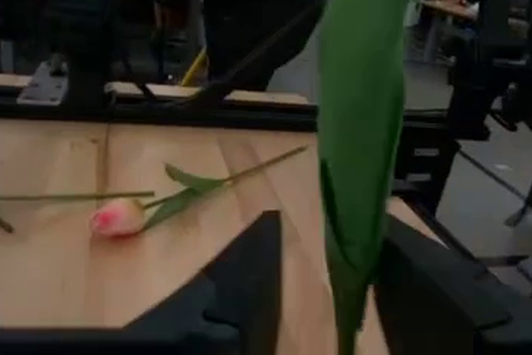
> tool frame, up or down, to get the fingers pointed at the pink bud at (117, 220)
You'd move down.
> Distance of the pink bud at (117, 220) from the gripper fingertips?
My estimate: 0.316 m.
